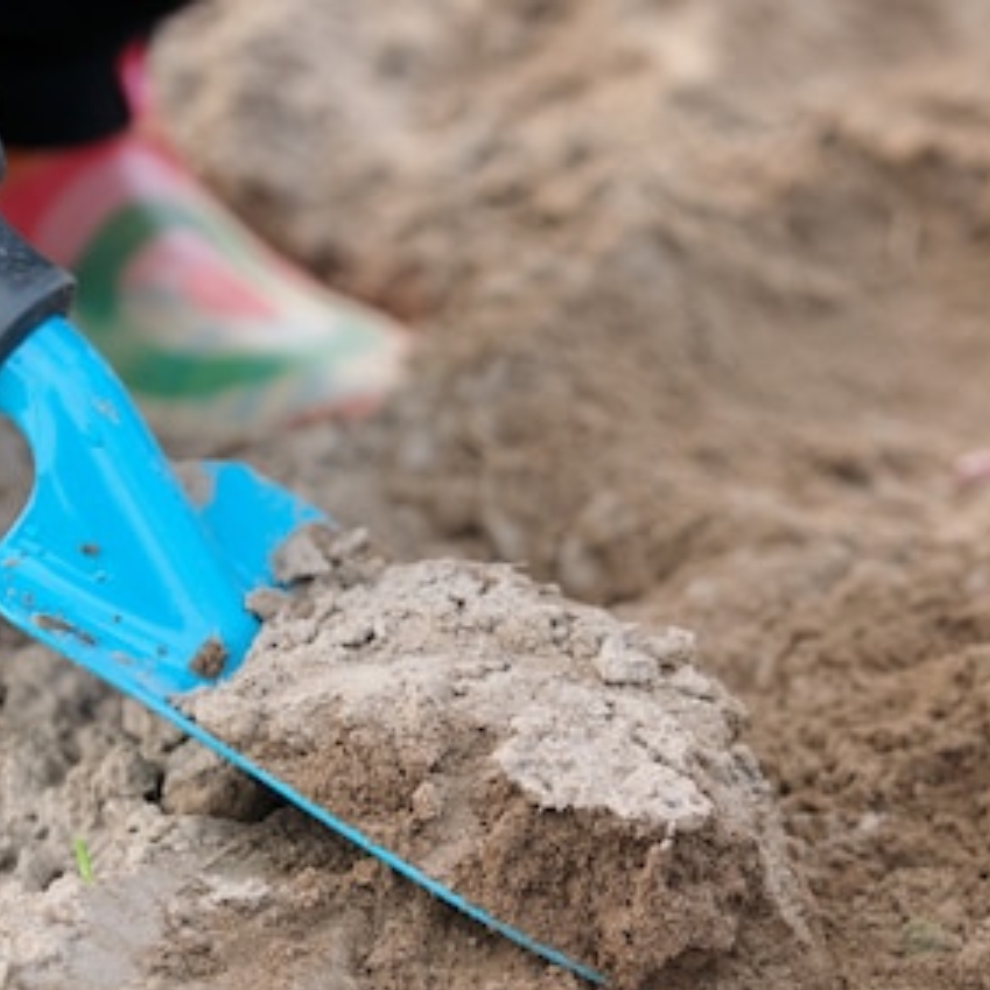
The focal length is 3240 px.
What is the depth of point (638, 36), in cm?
109.6
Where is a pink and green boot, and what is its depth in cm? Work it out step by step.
Position in the image: (194, 295)
Edge pixels: (19, 152), (351, 414)
Span in the image = sqrt((351 - 19)**2 + (414 - 152)**2) = 423 px
Real span ~ 11.5 cm
Distance from the camera = focal length * real span / span in the image = 3240 * 11.5 / 423 = 88.1 cm
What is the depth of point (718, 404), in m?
0.903
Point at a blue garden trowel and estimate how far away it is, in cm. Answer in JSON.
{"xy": [92, 474], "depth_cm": 67.6}
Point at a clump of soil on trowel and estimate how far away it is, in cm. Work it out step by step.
Position in the image: (533, 767)
Edge pixels: (260, 599), (827, 984)
Span in the image = sqrt((827 - 260)**2 + (984 - 599)**2) = 685 px
Real span ~ 13.5 cm
Distance from the camera = focal length * real span / span in the image = 3240 * 13.5 / 685 = 63.9 cm
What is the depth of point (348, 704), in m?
0.642
